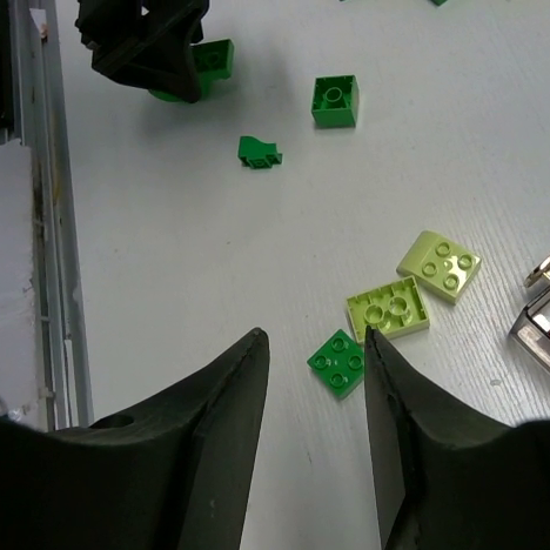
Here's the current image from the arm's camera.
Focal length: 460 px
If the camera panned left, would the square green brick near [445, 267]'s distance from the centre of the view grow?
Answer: yes
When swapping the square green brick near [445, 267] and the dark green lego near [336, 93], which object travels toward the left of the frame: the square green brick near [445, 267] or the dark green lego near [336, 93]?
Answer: the square green brick
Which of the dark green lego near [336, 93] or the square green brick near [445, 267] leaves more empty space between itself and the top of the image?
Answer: the square green brick
